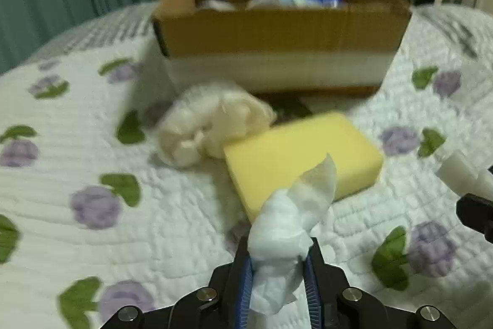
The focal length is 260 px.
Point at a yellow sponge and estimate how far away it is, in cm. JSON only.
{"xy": [265, 162], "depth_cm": 18.3}
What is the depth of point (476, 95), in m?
0.22
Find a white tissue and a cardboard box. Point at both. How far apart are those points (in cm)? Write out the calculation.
White tissue: at (279, 238), depth ~ 10.9 cm
Cardboard box: at (265, 50), depth ~ 19.1 cm
Gap across the image ~ 13.0 cm
Depth gap = 19.1 - 10.9 = 8.2 cm
Distance = sqrt(gap across the image**2 + depth gap**2) = sqrt(13.0**2 + 8.2**2) = 15.4 cm
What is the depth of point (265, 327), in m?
0.14
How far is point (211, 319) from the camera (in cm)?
6.9
